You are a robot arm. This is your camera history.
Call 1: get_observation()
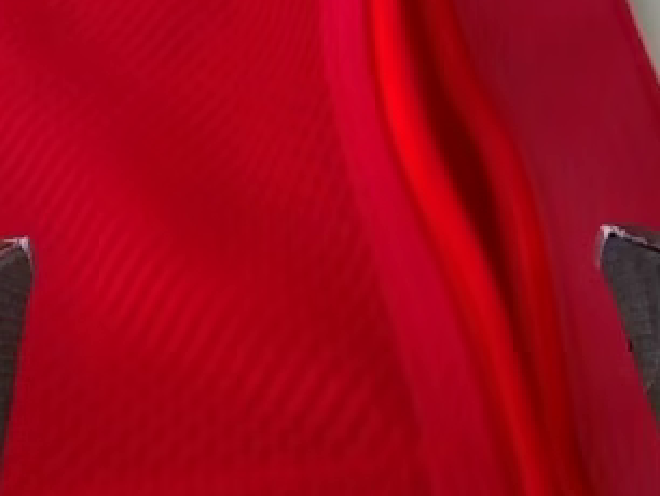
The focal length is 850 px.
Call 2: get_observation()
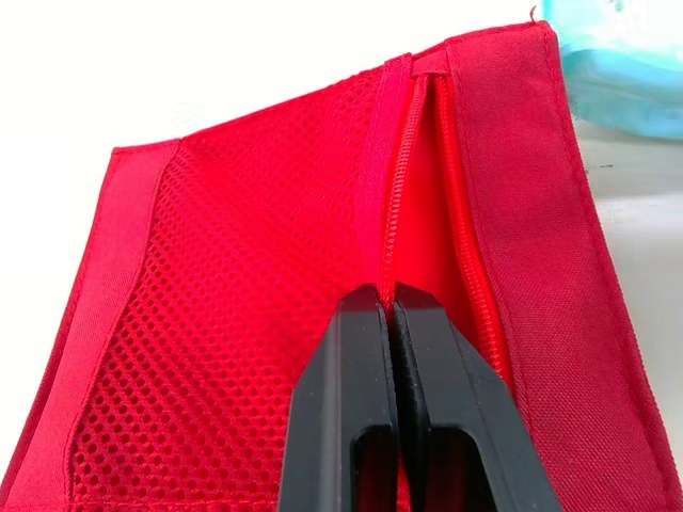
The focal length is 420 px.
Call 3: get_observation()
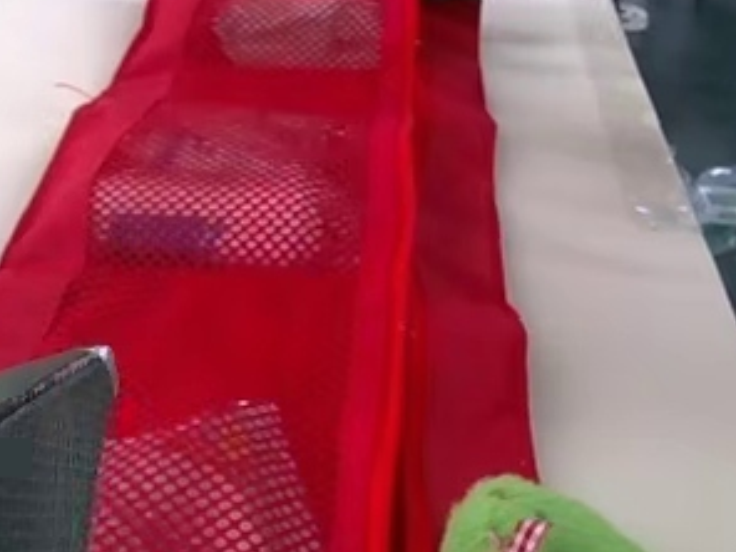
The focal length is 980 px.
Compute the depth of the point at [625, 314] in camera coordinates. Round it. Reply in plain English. The point at [625, 314] sits 35 centimeters from the camera.
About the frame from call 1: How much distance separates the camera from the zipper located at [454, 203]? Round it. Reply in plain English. From where the picture was taken, the zipper located at [454, 203] is about 15 centimeters away.
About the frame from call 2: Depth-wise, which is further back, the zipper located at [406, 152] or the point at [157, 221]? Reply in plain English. Comparing the point at [157, 221] and the zipper located at [406, 152], the more distant object is the point at [157, 221].
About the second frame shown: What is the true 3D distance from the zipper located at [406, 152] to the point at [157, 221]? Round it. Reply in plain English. Measured in 3D, the distance from the zipper located at [406, 152] to the point at [157, 221] is 10 centimeters.
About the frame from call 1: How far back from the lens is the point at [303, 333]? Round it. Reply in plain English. From the lens, the point at [303, 333] is about 15 centimeters away.
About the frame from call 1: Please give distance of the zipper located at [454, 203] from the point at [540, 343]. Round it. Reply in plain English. The distance of the zipper located at [454, 203] from the point at [540, 343] is about 3 centimeters.
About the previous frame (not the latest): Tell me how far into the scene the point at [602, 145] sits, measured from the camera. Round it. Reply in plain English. The distance between the camera and the point at [602, 145] comes out to 15 centimeters.
